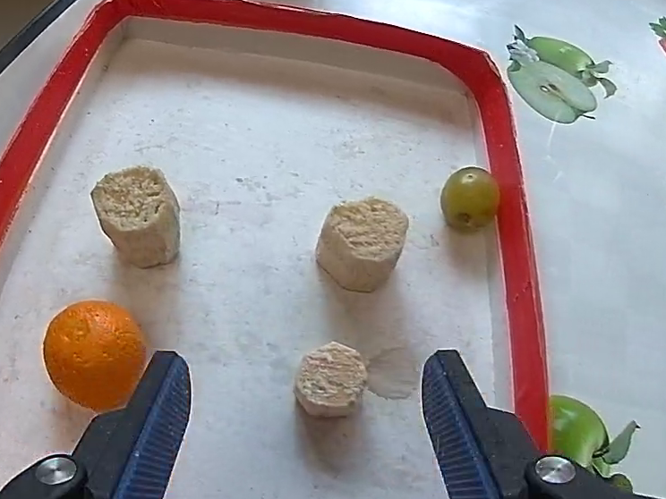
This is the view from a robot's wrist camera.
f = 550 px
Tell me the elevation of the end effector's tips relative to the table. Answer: The drop is 6.4 cm.
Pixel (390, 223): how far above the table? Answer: It's 3.4 cm up.
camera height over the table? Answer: It's 19.0 cm up.
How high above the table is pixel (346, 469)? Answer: It's 0.0 cm up.
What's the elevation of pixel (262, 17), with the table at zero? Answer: It's 2.8 cm up.
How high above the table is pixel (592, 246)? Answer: It's 0.0 cm up.
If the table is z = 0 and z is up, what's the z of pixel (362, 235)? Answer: Its height is 3.3 cm.
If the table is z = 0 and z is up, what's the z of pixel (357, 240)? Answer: Its height is 3.3 cm.
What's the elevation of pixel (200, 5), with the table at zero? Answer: It's 3.1 cm up.
